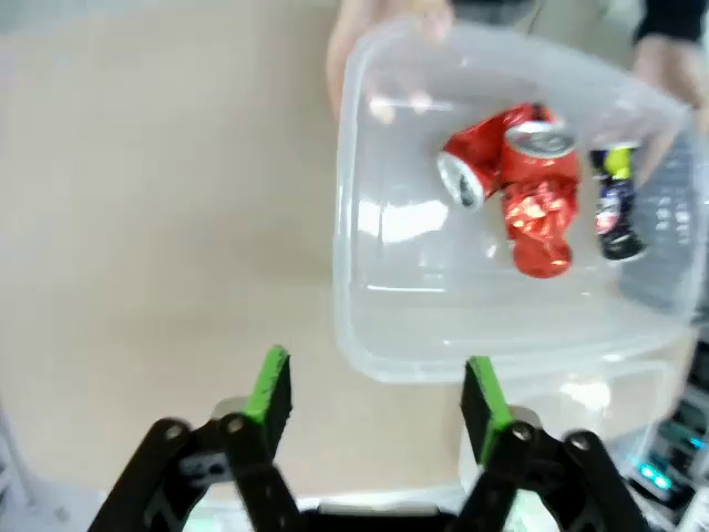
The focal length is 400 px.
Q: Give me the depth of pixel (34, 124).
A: approximately 12.8 inches
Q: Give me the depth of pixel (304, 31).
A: approximately 14.3 inches
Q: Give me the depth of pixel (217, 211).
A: approximately 15.3 inches
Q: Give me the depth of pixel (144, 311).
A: approximately 15.5 inches
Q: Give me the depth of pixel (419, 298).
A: approximately 16.1 inches
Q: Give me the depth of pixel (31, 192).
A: approximately 13.4 inches
